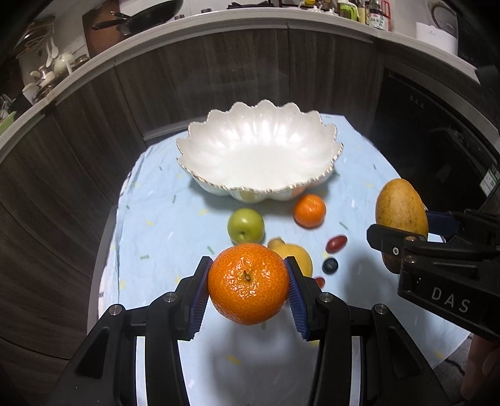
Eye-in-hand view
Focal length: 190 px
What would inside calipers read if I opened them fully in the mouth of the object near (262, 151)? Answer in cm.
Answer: 26.9
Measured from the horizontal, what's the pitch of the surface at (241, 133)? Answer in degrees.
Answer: 35
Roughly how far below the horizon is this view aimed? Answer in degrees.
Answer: 50
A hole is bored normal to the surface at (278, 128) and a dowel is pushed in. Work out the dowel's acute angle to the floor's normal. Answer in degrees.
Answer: 42
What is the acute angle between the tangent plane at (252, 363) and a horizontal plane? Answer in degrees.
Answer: 0
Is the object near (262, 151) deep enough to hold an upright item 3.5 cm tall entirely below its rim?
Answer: yes
